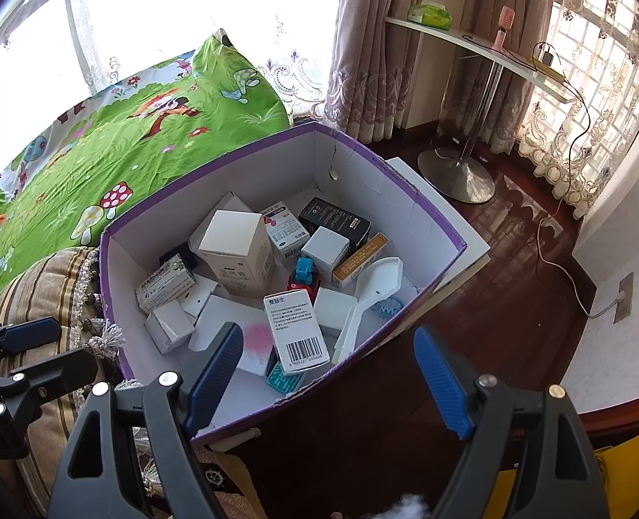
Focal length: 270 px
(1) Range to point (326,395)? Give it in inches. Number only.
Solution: 27.9
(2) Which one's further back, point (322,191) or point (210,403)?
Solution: point (322,191)
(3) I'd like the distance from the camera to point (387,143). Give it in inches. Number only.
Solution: 49.5
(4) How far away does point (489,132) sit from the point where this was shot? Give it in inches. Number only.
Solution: 45.7
